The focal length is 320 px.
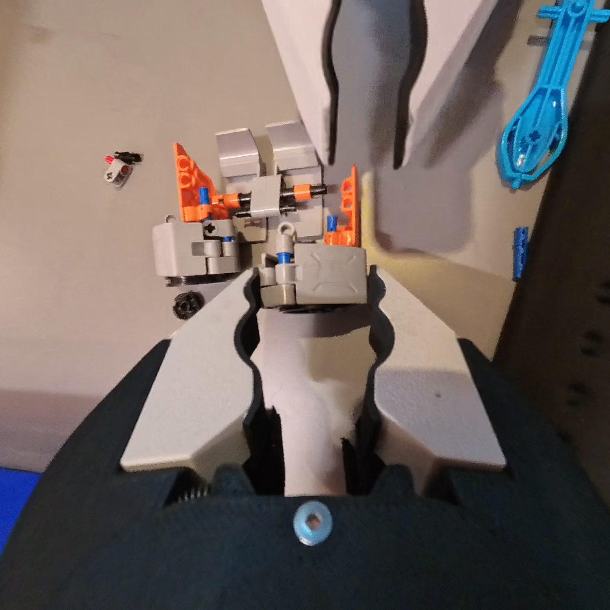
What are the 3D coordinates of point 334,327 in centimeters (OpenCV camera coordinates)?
(1.6, 1.2, 16.9)

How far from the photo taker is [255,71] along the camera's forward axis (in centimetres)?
18.4

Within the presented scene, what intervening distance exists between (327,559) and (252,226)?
0.524 ft

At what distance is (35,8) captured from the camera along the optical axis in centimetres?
22.2

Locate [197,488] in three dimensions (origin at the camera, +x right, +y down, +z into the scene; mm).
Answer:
(-22, 37, 66)

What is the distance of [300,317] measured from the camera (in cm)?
17.3

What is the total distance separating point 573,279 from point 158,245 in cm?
18.7

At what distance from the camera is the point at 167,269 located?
0.496 ft

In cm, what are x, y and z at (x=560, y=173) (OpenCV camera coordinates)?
(11.5, -6.0, 13.9)

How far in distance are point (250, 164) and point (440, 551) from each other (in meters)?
0.175

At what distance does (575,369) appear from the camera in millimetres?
126

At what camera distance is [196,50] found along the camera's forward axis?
0.193m

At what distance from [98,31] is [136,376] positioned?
0.252 m

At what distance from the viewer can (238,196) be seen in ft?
0.562

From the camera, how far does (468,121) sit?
0.156 metres

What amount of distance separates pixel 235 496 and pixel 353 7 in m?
0.230

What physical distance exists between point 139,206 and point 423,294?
17.6 cm

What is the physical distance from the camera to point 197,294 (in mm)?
188
